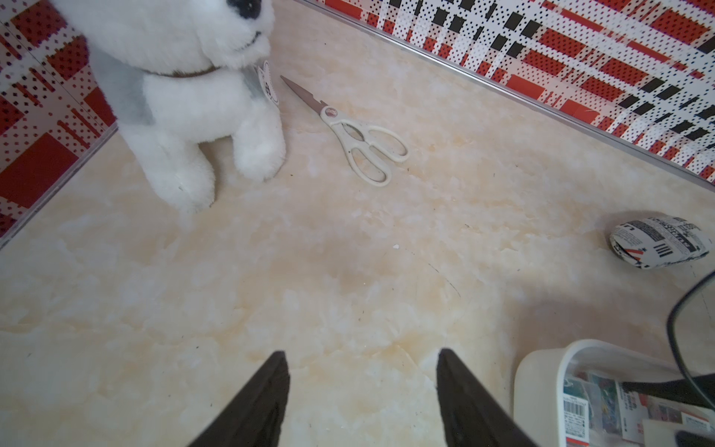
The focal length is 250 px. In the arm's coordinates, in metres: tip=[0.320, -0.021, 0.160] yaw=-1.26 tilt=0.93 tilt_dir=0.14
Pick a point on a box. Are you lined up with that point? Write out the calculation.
Box: pixel (542, 371)
Where the gripper would land if lowered straight down: (326, 354)
Gap right in the image ≈ 0.186 m
Gap up in the image ≈ -0.013 m
Image right, in the arm's axes = (cos(yaw), sin(yaw)) = (cos(-1.26), sin(-1.26)) = (0.306, -0.952)
Image up, in the arm's axes = (-sin(yaw), cos(yaw)) = (0.952, 0.306)
Move = gap right × image right + gap up × image up = 0.186 × (0.306, -0.952) + (-0.013) × (0.952, 0.306) = (0.045, -0.181) m
New position = tip + move = (0.320, -0.021) + (0.045, -0.181) = (0.365, -0.202) m
Length of the move = √(0.045² + (-0.181)²) = 0.187 m
Lined up (within 0.02 m)? 0.187 ≥ 0.02, so no
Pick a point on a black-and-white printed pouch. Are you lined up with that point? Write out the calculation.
Black-and-white printed pouch: pixel (657, 241)
Where the gripper would land if lowered straight down: (326, 354)
Gap right in the image ≈ 0.409 m
Gap up in the image ≈ 0.118 m
Image right, in the arm's axes = (cos(yaw), sin(yaw)) = (cos(-1.26), sin(-1.26)) = (0.306, -0.952)
Image up, in the arm's axes = (-sin(yaw), cos(yaw)) = (0.952, 0.306)
Move = gap right × image right + gap up × image up = 0.409 × (0.306, -0.952) + 0.118 × (0.952, 0.306) = (0.237, -0.353) m
New position = tip + move = (0.320, -0.021) + (0.237, -0.353) = (0.557, -0.374) m
Length of the move = √(0.237² + (-0.353)²) = 0.425 m
Lined up (within 0.02 m)? 0.425 ≥ 0.02, so no
